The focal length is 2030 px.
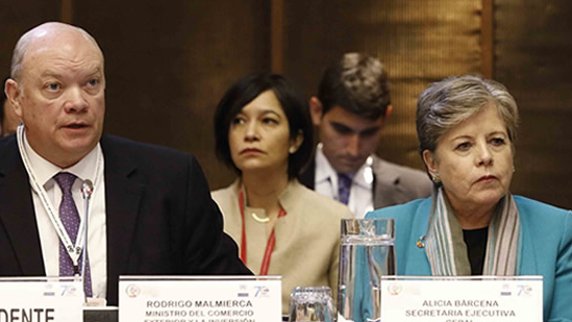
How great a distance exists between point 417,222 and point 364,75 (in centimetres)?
338

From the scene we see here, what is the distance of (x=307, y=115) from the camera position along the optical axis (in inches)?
326

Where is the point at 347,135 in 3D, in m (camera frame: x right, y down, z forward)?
(0.27, -0.11, 8.79)

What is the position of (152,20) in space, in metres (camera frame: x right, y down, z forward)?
(-0.71, -0.75, 10.84)

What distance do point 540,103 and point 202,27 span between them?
1846 mm

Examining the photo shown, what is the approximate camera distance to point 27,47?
17.5ft

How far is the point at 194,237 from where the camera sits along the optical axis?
5.46m

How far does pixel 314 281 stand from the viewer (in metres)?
7.35

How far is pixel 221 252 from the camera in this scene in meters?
5.50

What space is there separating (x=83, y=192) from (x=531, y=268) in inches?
51.2

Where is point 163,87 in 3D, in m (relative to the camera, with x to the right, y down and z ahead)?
(-0.66, -0.40, 10.90)

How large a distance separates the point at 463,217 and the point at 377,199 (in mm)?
3137

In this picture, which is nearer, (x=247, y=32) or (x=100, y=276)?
(x=100, y=276)

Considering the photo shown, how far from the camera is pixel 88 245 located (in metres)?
5.28

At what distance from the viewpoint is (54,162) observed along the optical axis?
5.42 metres

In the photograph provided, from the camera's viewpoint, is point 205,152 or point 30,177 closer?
point 30,177

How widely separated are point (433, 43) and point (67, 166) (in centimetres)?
559

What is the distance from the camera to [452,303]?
3.76 meters

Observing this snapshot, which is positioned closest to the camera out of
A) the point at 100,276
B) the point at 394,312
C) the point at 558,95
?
the point at 394,312

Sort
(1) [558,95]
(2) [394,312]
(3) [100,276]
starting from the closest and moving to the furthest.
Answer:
(2) [394,312]
(3) [100,276]
(1) [558,95]

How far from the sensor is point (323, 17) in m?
10.8

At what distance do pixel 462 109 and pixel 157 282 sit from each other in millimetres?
1816

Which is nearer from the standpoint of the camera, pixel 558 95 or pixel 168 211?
pixel 168 211
